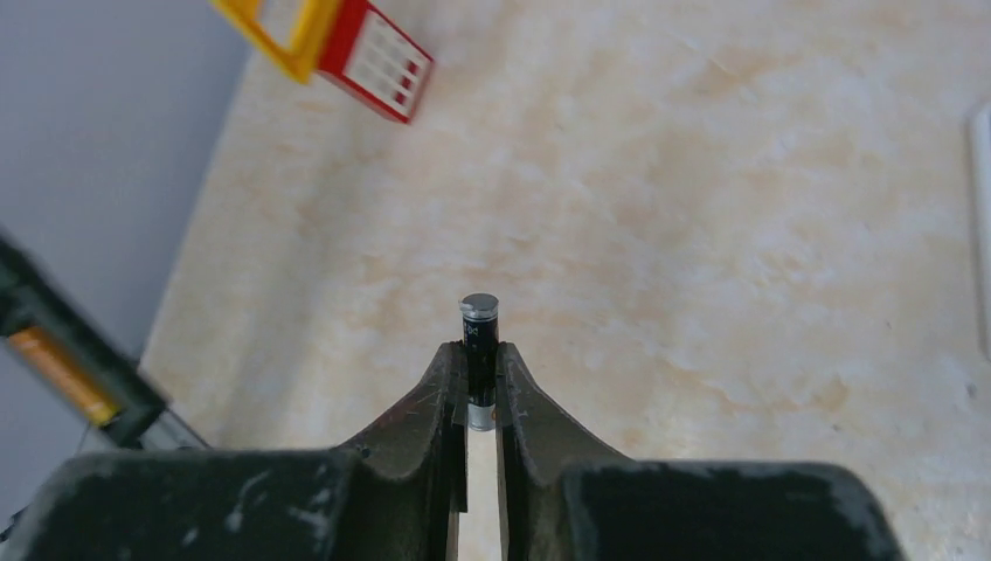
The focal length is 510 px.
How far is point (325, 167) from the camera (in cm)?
51.2
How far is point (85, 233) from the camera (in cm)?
59.4
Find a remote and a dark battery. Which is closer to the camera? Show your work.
Remote: pixel (63, 364), depth ~ 17.2 cm
Dark battery: pixel (477, 337), depth ~ 13.5 cm
Compare the depths: 13.5 < 17.2
Closer: dark battery
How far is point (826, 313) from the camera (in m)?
0.278
